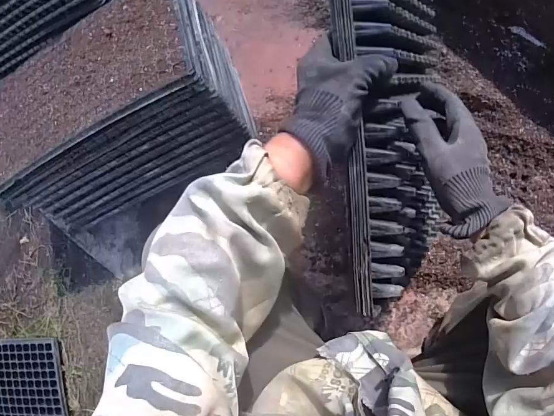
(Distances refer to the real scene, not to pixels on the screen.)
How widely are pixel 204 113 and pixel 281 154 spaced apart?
40.7 cm

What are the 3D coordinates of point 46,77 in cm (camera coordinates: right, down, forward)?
(-46.6, -26.1, 63.8)

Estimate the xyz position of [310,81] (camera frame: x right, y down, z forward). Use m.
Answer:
(0.028, -0.112, 0.325)

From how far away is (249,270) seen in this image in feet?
1.020

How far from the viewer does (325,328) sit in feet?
2.169

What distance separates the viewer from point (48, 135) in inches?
23.82

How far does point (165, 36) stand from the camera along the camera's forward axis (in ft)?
1.870

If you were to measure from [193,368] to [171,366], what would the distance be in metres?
0.016

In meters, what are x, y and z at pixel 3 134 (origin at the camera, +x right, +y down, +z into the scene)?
(-0.579, -0.154, 0.648)

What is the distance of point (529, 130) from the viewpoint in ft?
2.143

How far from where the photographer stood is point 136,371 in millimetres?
230

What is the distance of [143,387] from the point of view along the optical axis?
22.0 cm

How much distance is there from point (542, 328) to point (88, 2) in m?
0.968

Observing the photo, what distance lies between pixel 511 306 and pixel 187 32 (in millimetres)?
583

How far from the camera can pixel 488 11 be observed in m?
0.675

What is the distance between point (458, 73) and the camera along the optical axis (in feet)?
2.301
